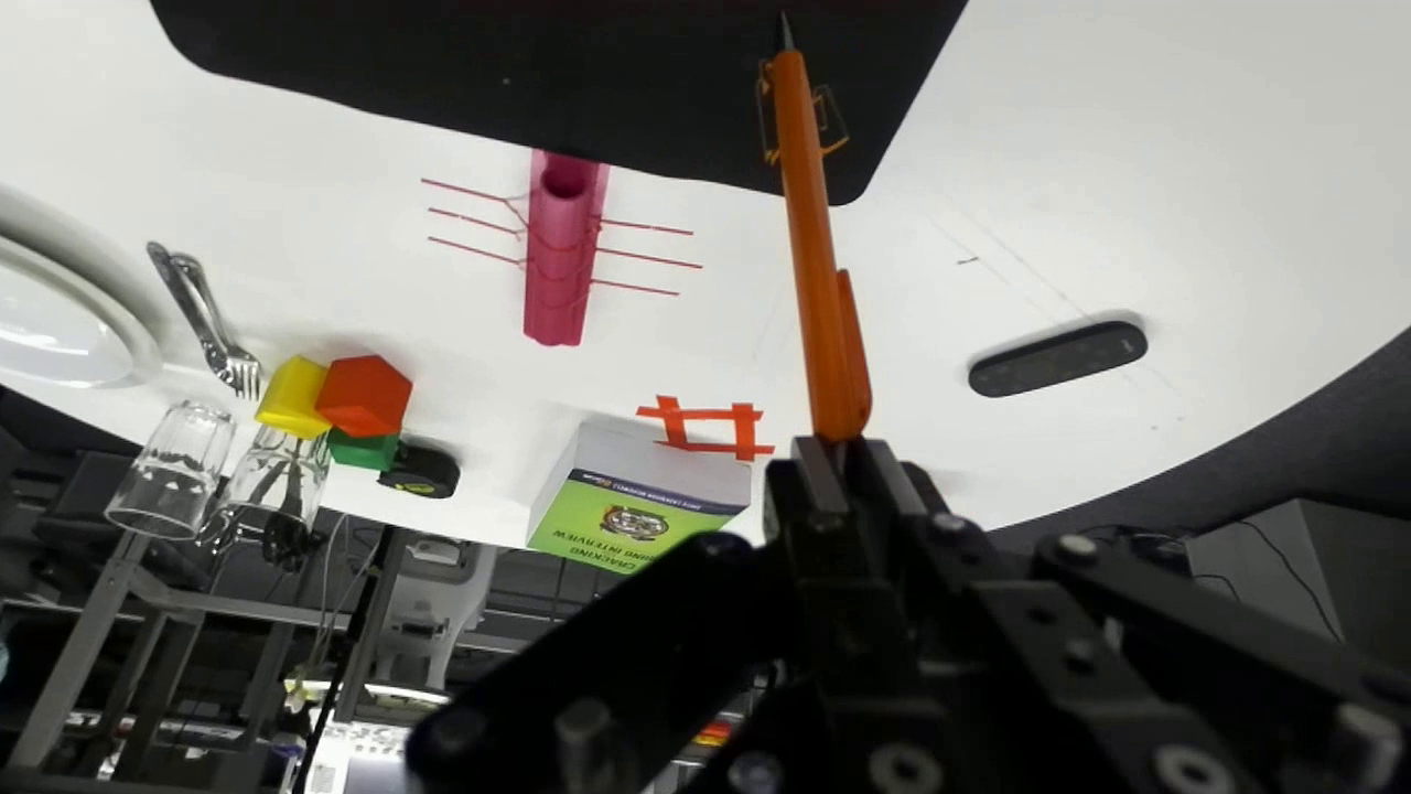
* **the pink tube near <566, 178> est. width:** 4.2 cm
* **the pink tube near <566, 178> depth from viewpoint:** 42.9 cm
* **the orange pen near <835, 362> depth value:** 17.3 cm
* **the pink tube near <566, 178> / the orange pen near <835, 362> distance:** 30.1 cm
